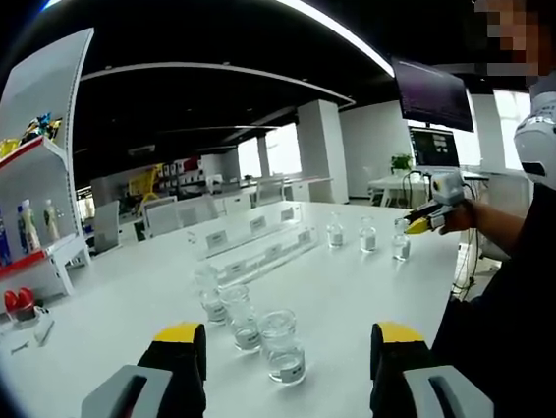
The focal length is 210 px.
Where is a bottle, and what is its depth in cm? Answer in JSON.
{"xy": [366, 231], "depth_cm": 49.7}
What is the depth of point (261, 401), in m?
0.161
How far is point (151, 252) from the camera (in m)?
0.715
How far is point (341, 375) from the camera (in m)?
0.187
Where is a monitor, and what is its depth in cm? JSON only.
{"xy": [432, 95], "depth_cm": 71.3}
